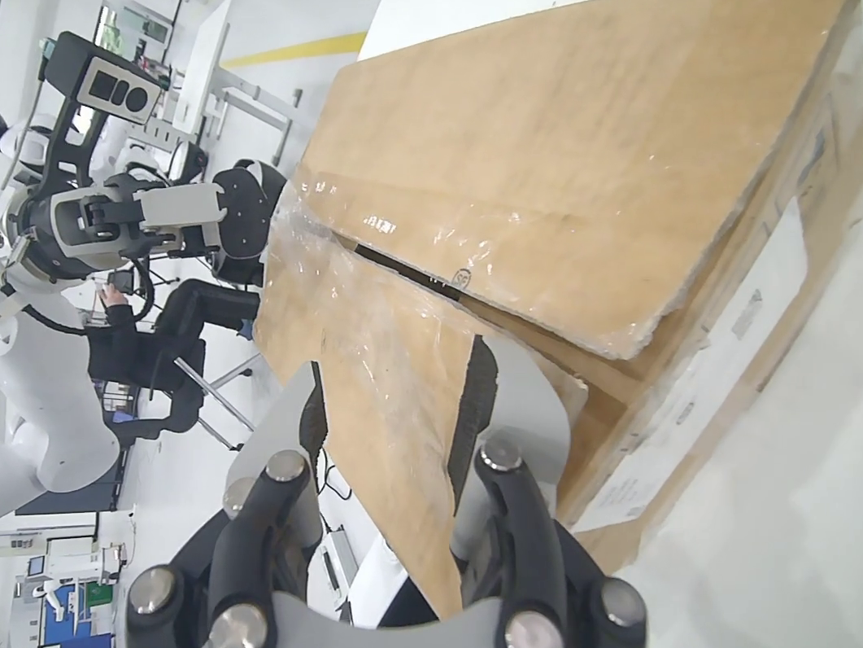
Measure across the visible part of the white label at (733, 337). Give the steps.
Real size ~ 13.2 cm
Opposite edges: (609, 525), (802, 234)
Size in pixels = sqrt((802 - 609)**2 + (525 - 234)**2) = 349 px
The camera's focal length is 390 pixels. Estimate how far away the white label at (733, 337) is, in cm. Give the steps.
Distance from the camera = focal length * real size / size in pixels = 390 * 13.2 / 349 = 14.8 cm
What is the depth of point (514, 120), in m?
0.148
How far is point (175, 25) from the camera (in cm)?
506.5
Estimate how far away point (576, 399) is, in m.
0.119
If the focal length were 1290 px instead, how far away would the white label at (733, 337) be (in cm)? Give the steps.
Distance from the camera = focal length * real size / size in pixels = 1290 * 13.2 / 349 = 48.8 cm
